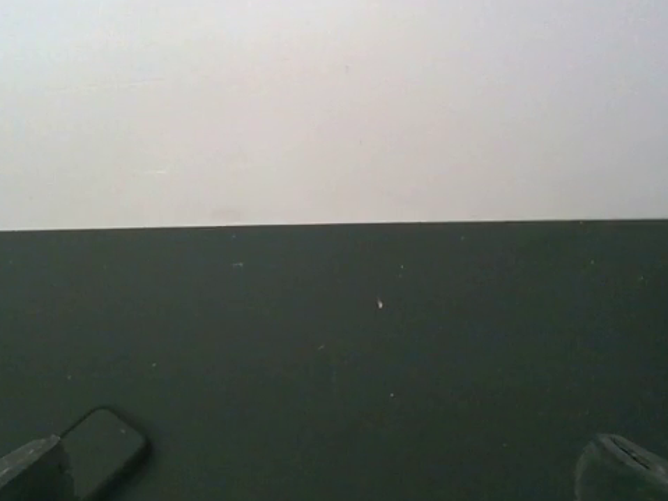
Input: Identify the one closer to the camera: point (352, 332) or point (214, 218).
Output: point (352, 332)
Input: Please tell me the depth of point (346, 143) as seen from the camera. [centimeters] Just the number.
Output: 59.8
Input: How much distance separates the camera from point (7, 110) (centimeters)? Just the number.
Output: 63.1
Input: Camera-to-point (154, 427) range (centimeters)? Just the number.
Output: 45.5
Input: Find the distance between point (361, 196) and the camera. [centimeters] Just the number.
Output: 63.7
Input: In this picture, how far from the camera is point (102, 367) (centimeters)? Just the number.
Output: 52.0
